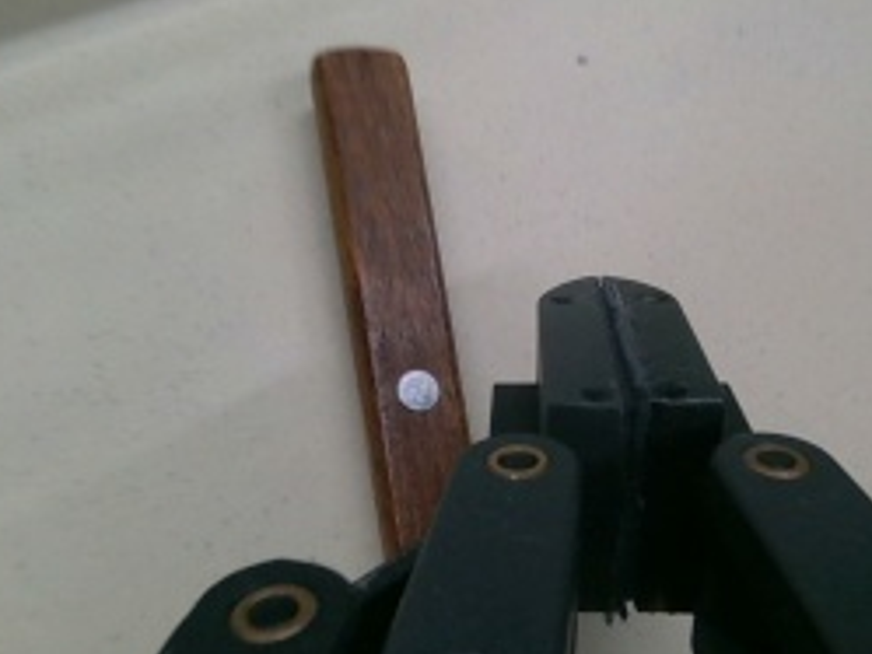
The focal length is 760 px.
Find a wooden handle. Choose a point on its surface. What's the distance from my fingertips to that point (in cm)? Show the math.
Where the fingertips would meet: at (589, 346), depth: about 11.2 cm
Wooden handle: at (358, 78), depth: about 12.9 cm
Forward = object depth - fingertip depth = 12.9 - 11.2 = 1.7 cm
Right of the fingertips: about -3.8 cm
Down from the fingertips: about -4.5 cm
Total distance = sqrt(forward^2 + right^2 + down^2) = sqrt(1.7^2 + (-3.8)^2 + (-4.5)^2) = 6.1 cm
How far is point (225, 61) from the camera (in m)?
0.134
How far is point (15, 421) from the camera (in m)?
0.104
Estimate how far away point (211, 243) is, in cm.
12.1
